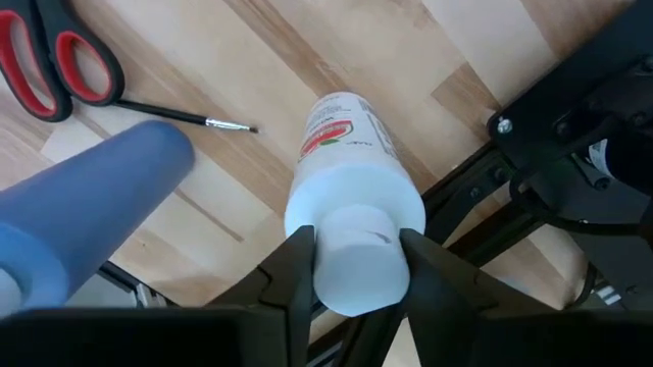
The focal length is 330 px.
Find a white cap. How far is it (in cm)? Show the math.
Location: (361, 276)
Opposite edges: (343, 208), (370, 311)
Size in the image = √((370 − 343)² + (311 − 208)²) = 106 px
Physical size ≈ 3.1 cm
Distance from the camera = focal length × physical size / size in the image = 330 × 3.1 / 106 = 9.7 cm
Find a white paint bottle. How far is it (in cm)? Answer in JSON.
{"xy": [354, 195], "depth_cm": 10.8}
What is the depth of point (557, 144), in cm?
21.5
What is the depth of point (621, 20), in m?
0.19
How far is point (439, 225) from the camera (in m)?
0.23
